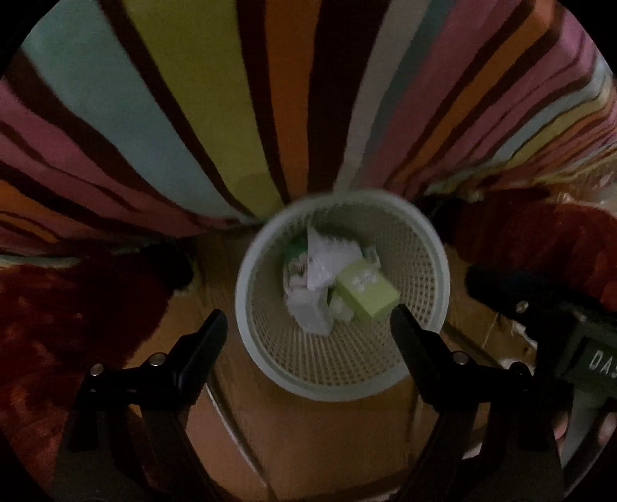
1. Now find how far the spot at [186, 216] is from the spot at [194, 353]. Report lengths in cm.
About 14.3 cm
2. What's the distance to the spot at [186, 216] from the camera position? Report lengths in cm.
About 18.3 cm
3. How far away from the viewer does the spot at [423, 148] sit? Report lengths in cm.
About 14.7 cm
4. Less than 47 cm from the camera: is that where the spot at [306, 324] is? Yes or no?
Yes
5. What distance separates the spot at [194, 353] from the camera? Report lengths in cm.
About 7.4 cm
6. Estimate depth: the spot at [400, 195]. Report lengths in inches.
About 12.0 in
